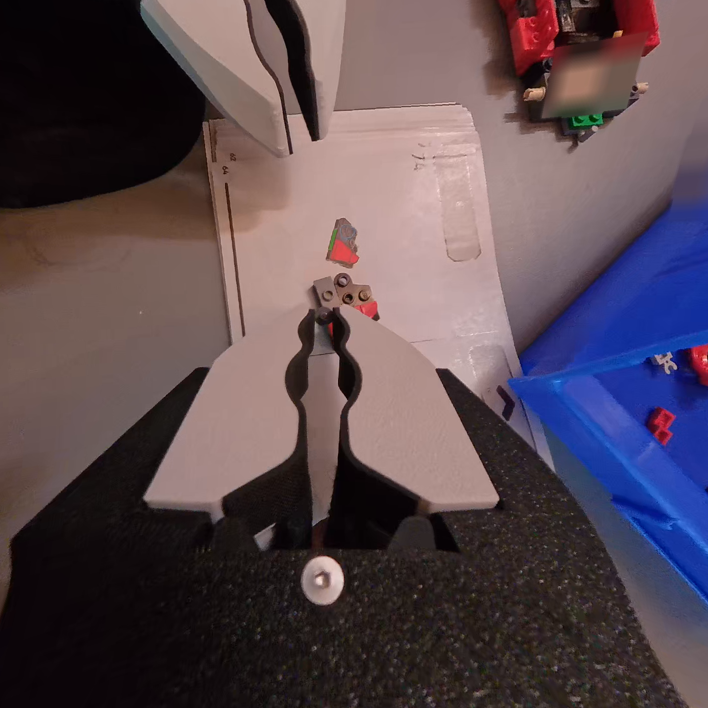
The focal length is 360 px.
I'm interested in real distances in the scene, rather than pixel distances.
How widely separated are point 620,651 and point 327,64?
0.510ft

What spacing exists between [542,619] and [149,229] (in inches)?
7.01

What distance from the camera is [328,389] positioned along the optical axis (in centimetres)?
16.0

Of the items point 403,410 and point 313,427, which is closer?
point 403,410

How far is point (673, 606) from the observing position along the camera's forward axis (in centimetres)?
18.3

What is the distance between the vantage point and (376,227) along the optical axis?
0.553 ft

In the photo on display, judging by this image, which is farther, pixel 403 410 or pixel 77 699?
pixel 403 410

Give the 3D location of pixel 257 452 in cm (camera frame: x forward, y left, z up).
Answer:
(7.2, 2.0, -2.0)

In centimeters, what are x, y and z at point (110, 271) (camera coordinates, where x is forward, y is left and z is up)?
(14.8, 10.7, 3.6)

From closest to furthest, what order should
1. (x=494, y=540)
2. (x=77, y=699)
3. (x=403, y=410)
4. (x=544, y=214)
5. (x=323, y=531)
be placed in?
(x=77, y=699) < (x=494, y=540) < (x=403, y=410) < (x=323, y=531) < (x=544, y=214)

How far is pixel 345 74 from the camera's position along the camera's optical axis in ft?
0.557

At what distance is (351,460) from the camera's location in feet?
0.237

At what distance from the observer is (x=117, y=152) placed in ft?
0.457

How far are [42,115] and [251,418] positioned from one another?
0.157 metres

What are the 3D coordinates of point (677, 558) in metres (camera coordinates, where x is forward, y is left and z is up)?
(0.148, -0.120, -0.076)

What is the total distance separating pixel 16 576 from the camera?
13.0cm

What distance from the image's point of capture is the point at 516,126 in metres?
0.184

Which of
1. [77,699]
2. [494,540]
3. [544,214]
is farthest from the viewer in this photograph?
[544,214]

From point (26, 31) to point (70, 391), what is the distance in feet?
0.481

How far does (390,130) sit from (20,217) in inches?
6.81

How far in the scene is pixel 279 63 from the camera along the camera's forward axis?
0.164 metres

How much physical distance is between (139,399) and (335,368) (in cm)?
8.5
